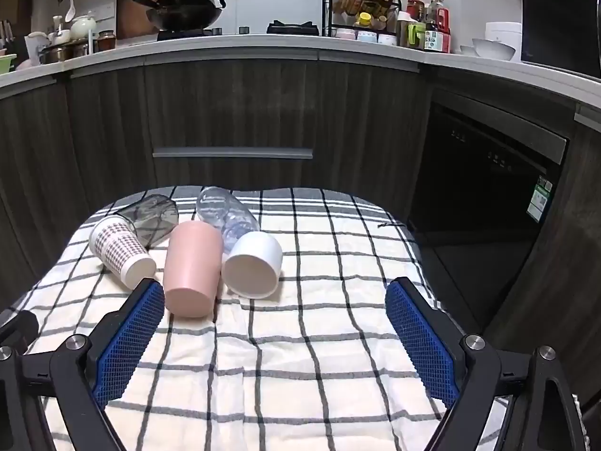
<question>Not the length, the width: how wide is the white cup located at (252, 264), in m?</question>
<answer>0.063 m</answer>
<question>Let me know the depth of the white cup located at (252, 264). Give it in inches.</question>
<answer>12.6 in</answer>
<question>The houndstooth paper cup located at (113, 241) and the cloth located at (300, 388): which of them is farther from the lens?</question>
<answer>the houndstooth paper cup</answer>
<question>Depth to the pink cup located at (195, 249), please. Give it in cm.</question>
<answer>32.7 cm</answer>
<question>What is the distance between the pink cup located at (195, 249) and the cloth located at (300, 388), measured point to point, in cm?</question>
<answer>19.2 cm</answer>
